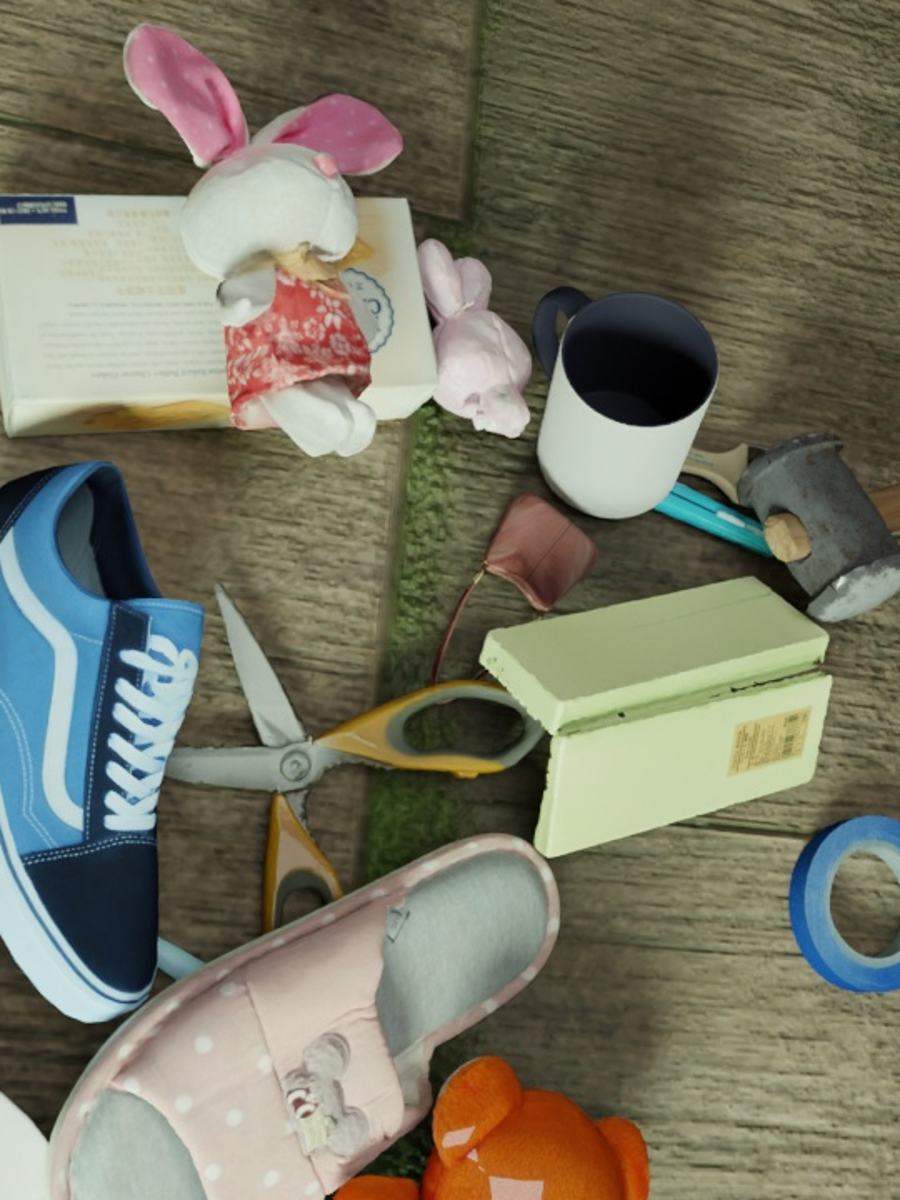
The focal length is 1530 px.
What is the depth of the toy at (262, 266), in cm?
69.5
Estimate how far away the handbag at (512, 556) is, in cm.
78.8
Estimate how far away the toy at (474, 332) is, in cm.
80.3
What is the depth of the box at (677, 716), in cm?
77.5
